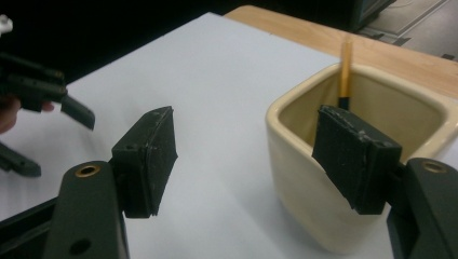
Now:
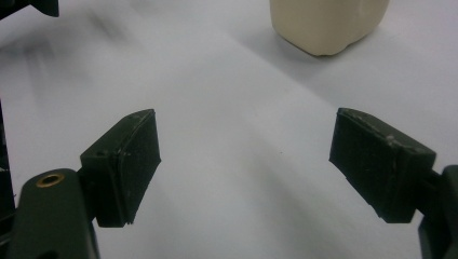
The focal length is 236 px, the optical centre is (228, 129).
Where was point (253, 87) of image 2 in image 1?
out of view
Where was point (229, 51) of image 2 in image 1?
[228, 215]
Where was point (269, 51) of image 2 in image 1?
[273, 224]
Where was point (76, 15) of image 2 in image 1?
[67, 129]
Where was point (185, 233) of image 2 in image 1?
out of view
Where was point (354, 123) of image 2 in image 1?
on the gripper
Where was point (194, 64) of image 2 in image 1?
[189, 231]
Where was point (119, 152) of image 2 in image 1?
on the gripper
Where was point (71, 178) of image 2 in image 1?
on the gripper
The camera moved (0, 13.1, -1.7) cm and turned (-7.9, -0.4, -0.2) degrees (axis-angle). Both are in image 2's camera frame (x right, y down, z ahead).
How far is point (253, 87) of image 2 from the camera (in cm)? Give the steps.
In image 1: out of view, so can't triangulate
Depth: about 20.8 cm
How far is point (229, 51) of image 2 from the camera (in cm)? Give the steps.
In image 1: (228, 215)
Lens distortion: small
Corrected for the turn = (228, 215) rotated by (7.9, 0.4, 0.2) degrees = (229, 180)
Parallax in y = 180 - 51 = 129 px
Pixels from centre = 180 - 129 = 51 px
Depth = (focal length * move down - pixels from centre * move ahead) / parallax = (236 * 13.1 - 51 * (-1.7)) / 129 = (3091.6 - (-86.7)) / 129 = 3178.3 / 129 = 24.6 cm
